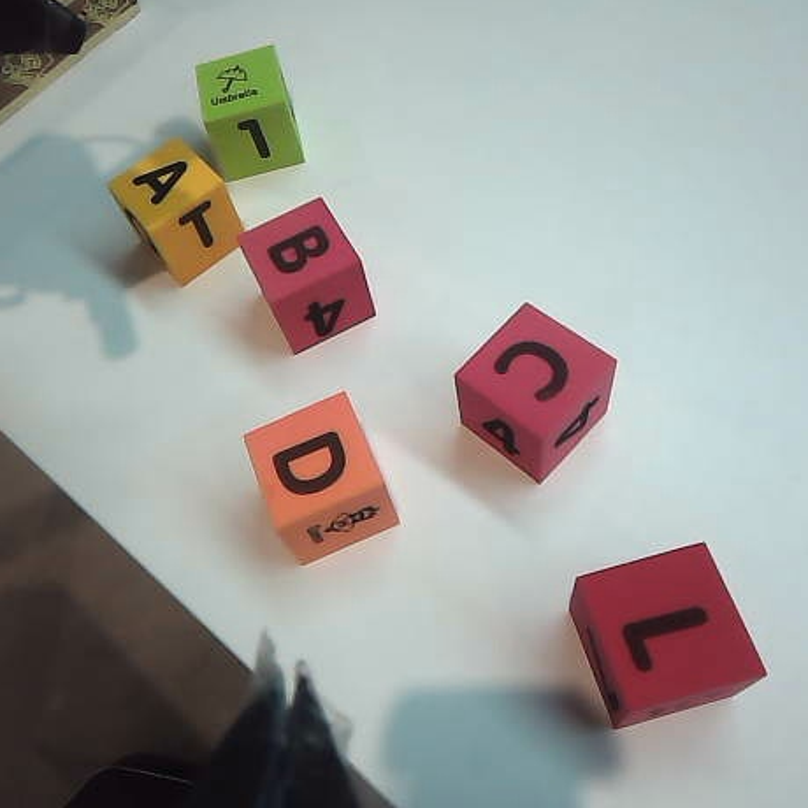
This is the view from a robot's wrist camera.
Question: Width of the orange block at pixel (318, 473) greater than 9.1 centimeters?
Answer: no

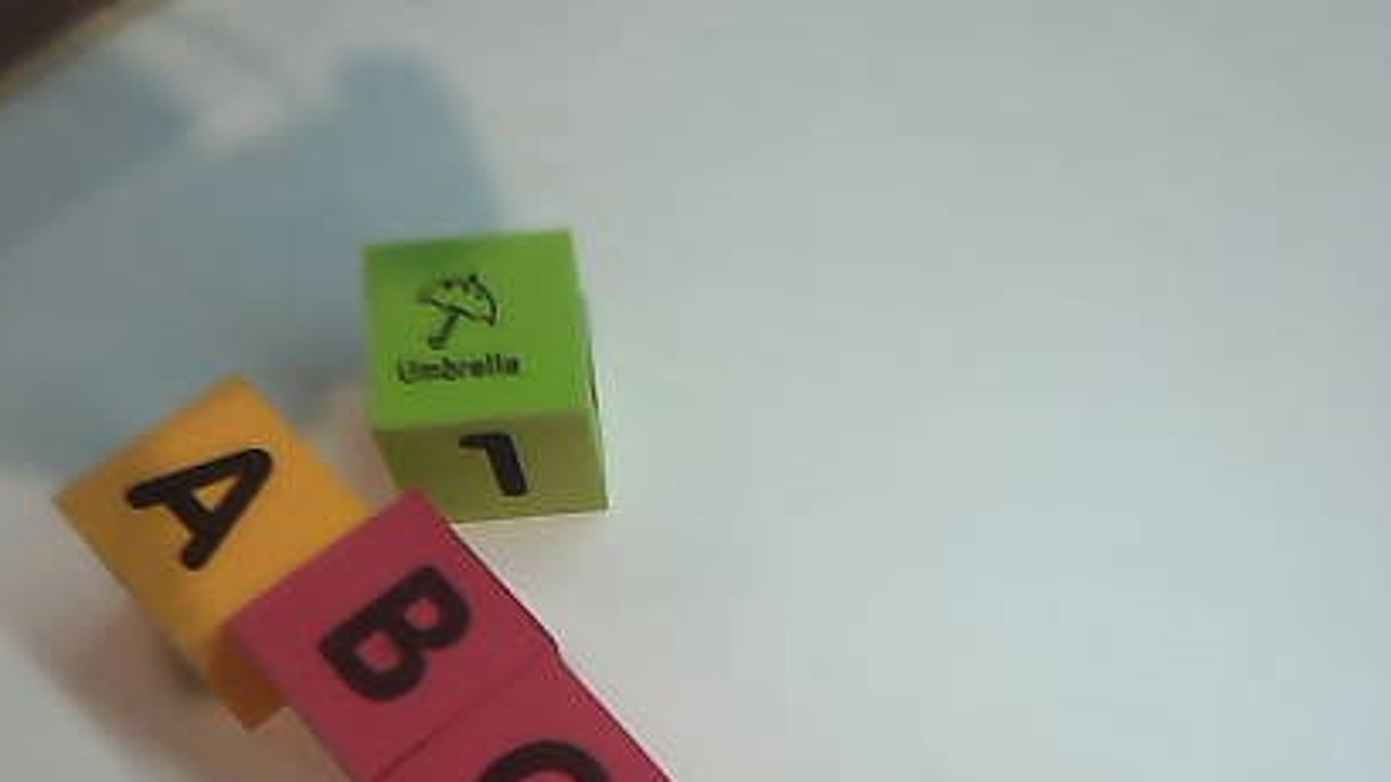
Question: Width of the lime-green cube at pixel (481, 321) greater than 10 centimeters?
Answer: no

